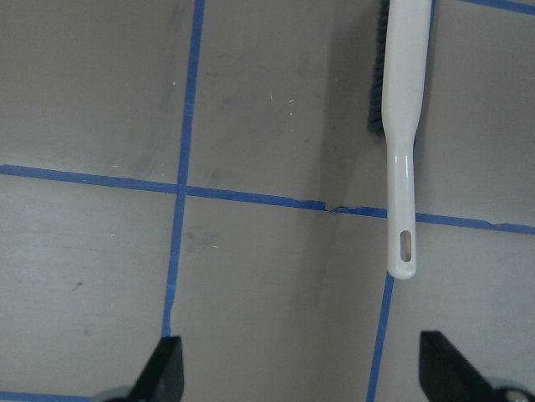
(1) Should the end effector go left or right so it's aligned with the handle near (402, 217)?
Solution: right
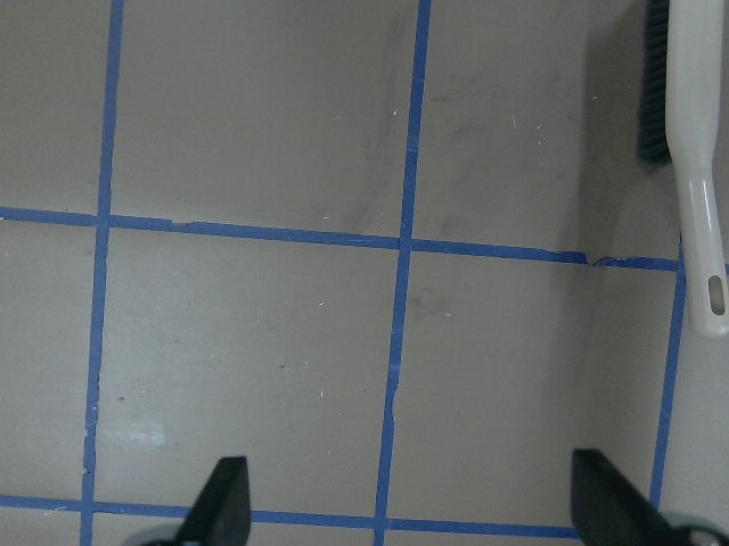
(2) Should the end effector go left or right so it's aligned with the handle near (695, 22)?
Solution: right
